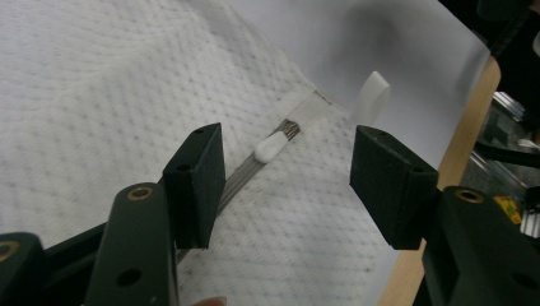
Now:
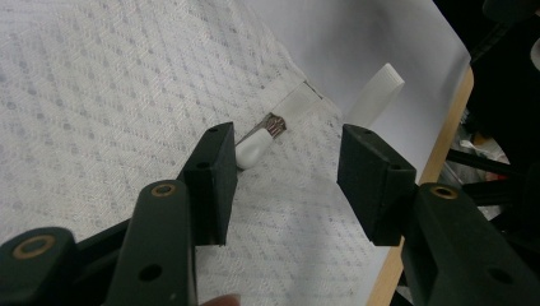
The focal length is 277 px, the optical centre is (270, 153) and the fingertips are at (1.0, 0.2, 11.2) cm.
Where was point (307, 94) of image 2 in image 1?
[317, 102]
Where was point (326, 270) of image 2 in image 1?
[339, 262]
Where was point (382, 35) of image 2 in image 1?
[391, 44]
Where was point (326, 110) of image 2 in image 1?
[335, 113]
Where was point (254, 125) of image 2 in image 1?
[272, 130]
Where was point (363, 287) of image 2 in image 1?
[376, 279]
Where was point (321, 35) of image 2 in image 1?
[329, 51]
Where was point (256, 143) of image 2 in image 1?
[273, 143]
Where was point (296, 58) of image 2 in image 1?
[307, 73]
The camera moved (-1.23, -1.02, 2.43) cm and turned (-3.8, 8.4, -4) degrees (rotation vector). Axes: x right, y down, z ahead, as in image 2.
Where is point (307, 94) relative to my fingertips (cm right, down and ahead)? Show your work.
Match in image 1: (317, 102)
Lens distortion: small
Corrected for the turn = (317, 102) rotated by (3.8, -8.4, 4) degrees = (280, 86)
Disparity in x = 280 − 307 = -27 px
Pixels from centre = 280 − 270 = 10 px
Depth = (focal length × move right − pixels from centre × move ahead) ÷ disparity = (277 × (-1.23) − 10 × 2.43) ÷ (-27) = (-340.71 − 24.3) ÷ (-27) = -365.01 ÷ (-27) = 13.5 cm
Right of the camera = (x − centre x) × depth ÷ focal length = (307 − 270) × 13.5 ÷ 277 = 1.8 cm
Down from the camera = (y − centre y) × depth ÷ focal length = (94 − 153) × 13.5 ÷ 277 = -2.9 cm
Offset = (right, down, depth) − fingertips = (1.8, -2.9, 13.5) − (1.0, 0.2, 11.2) = (0.8, -3.1, 2.3) cm
Between the fingers? no
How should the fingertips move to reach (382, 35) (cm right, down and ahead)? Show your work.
Match in image 1: (391, 44)
Lens distortion: small
Corrected for the turn = (391, 44) rotated by (3.8, -8.4, 4) degrees = (355, 36)
Disparity in x = 355 − 382 = -27 px
Pixels from centre = 355 − 270 = 85 px
Depth = (focal length × move right − pixels from centre × move ahead) ÷ disparity = (277 × (-1.23) − 85 × 2.43) ÷ (-27) = (-340.71 − 206.55) ÷ (-27) = -547.26 ÷ (-27) = 20.3 cm
Right of the camera = (x − centre x) × depth ÷ focal length = (382 − 270) × 20.3 ÷ 277 = 8.2 cm
Down from the camera = (y − centre y) × depth ÷ focal length = (35 − 153) × 20.3 ÷ 277 = -8.6 cm
Offset = (right, down, depth) − fingertips = (8.2, -8.6, 20.3) − (1.0, 0.2, 11.2) = (7.2, -8.8, 9.1) cm
Between the fingers? no
